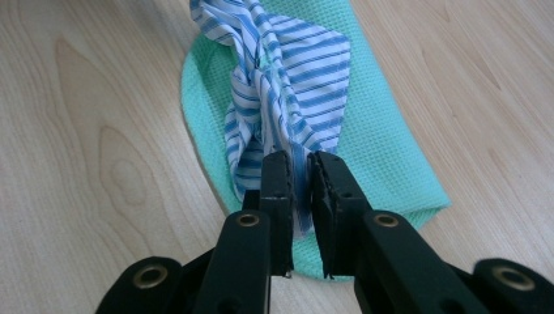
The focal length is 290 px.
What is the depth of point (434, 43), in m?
0.231
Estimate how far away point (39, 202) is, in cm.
12.7
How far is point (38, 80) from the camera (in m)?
0.144
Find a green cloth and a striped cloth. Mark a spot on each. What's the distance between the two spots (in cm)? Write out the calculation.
Green cloth: at (379, 152), depth ≈ 16.2 cm
Striped cloth: at (298, 72), depth ≈ 16.2 cm
Difference in the image plane ≈ 6.5 cm
Depth difference = 16.2 − 16.2 = 0.0 cm
Total distance = √(difference in the image plane² + depth difference²) = √(6.5² + 0.0²) = 6.5 cm
